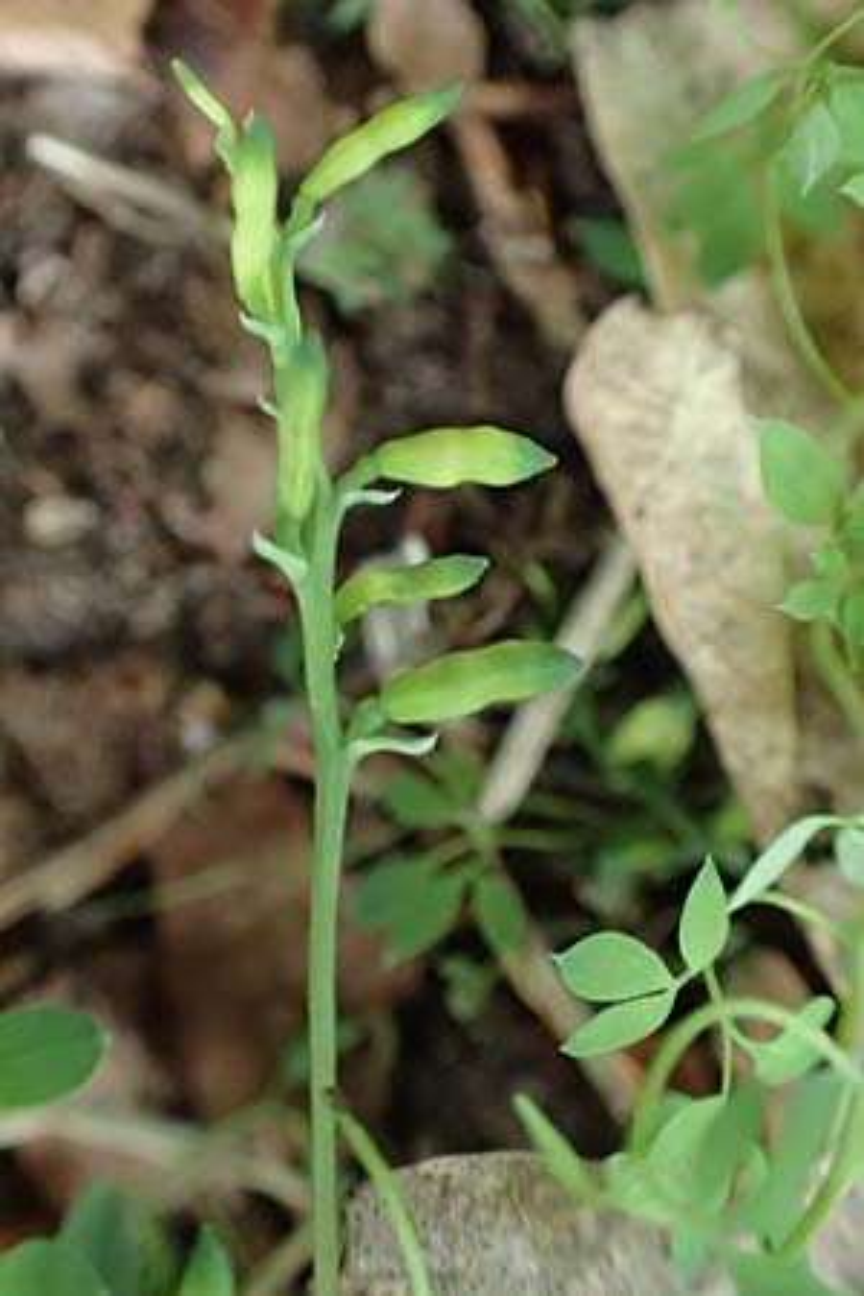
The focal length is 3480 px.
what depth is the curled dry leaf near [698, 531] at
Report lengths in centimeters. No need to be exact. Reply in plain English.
The scene depth at the curled dry leaf near [698, 531] is 34 cm.
